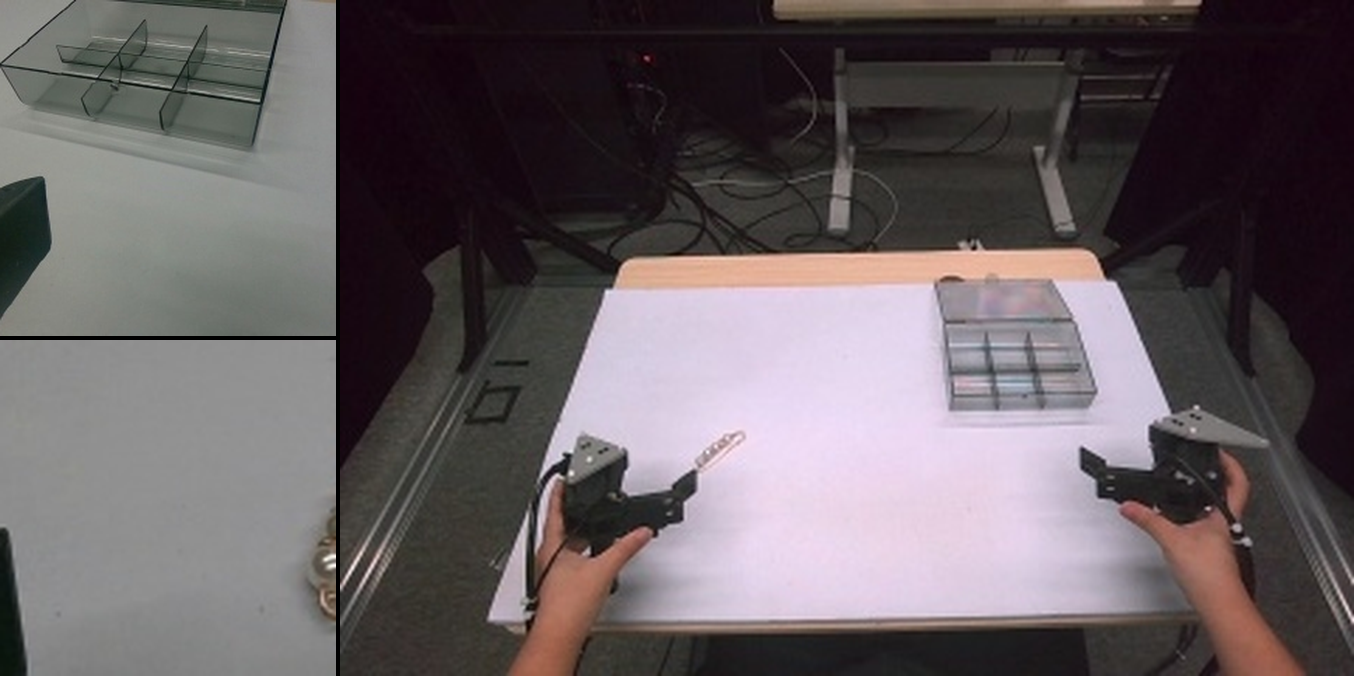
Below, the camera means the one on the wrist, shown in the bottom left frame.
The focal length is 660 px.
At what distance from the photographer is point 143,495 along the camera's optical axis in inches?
7.48

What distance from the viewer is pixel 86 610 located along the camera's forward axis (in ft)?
0.543

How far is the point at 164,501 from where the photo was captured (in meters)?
0.188

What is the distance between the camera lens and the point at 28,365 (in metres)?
0.228

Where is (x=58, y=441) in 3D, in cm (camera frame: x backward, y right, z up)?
(-20.5, -3.1, 1.9)

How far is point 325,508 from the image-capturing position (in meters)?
0.186

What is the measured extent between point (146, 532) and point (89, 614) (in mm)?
29

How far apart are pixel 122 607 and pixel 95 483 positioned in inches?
1.68

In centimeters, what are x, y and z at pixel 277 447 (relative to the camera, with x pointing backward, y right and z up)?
(-20.2, 3.4, 1.9)

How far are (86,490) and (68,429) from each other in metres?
0.025

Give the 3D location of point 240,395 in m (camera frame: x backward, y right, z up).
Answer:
(-0.217, 0.024, 0.037)

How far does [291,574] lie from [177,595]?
0.031m

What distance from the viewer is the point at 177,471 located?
0.641 ft

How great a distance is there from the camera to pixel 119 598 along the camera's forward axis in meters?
0.167

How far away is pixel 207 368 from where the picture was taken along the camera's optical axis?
22.6 cm

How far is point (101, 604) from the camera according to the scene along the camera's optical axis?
16.7cm
